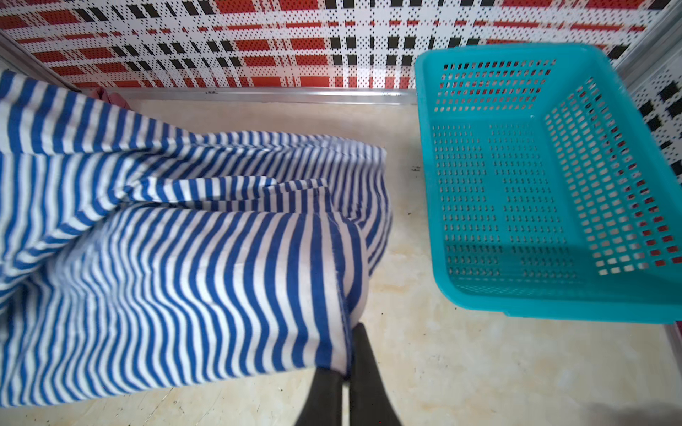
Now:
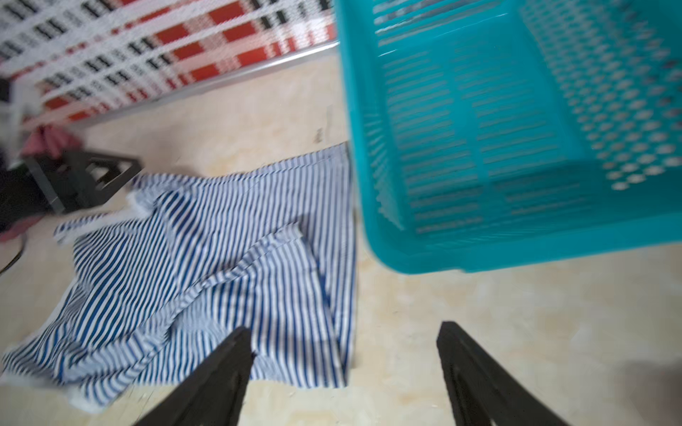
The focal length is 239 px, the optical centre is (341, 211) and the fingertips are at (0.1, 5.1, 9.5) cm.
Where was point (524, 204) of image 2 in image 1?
[533, 269]
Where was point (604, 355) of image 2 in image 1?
[578, 395]
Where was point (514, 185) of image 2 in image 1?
[526, 253]
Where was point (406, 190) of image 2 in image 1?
[445, 236]
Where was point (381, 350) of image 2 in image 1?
[409, 364]
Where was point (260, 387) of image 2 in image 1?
[298, 377]
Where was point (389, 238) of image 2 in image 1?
[448, 275]
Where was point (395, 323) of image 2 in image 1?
[423, 343]
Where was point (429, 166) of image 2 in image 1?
[464, 221]
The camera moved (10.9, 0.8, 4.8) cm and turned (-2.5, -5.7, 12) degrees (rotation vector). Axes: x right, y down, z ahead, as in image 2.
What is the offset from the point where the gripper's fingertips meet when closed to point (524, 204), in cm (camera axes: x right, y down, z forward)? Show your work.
Same point in image 1: (533, 269)
Lens distortion: small
With the camera's turn undone = (533, 269) rotated by (2.5, 5.7, -12) degrees = (582, 216)
Parallax in x = 582 - 524 = 58 px
Pixels from centre = 582 - 341 = 241 px
Depth = (focal length · move right - pixels from centre · move ahead) / parallax = (239 · 10.9 - 241 · 4.8) / 58 = (2605.1 - 1156.8) / 58 = 1448.3 / 58 = 25.0 cm
Right of the camera = (x - centre x) · depth / focal length = (524 - 341) · 25.0 / 239 = 19.1 cm
Down from the camera = (y - centre y) · depth / focal length = (204 - 211) · 25.0 / 239 = -0.7 cm
Offset = (right, down, depth) - fingertips = (19.1, -0.7, 25.0) - (0.1, 5.1, 9.5) = (19.0, -5.8, 15.5) cm
Would closing now pinch that exact spot? no
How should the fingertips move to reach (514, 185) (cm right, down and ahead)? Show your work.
Same point in image 1: (526, 253)
Lens distortion: small
With the camera's turn undone = (526, 253) rotated by (2.5, 5.7, -12) degrees = (571, 200)
Parallax in x = 571 - 514 = 57 px
Pixels from centre = 571 - 341 = 230 px
Depth = (focal length · move right - pixels from centre · move ahead) / parallax = (239 · 10.9 - 230 · 4.8) / 57 = (2605.1 - 1104) / 57 = 1501.1 / 57 = 26.3 cm
Right of the camera ≈ 19.1 cm
Down from the camera ≈ -2.6 cm
Offset = (right, down, depth) - fingertips = (19.1, -2.6, 26.3) - (0.1, 5.1, 9.5) = (19.0, -7.7, 16.8) cm
Would closing now pinch that exact spot? no
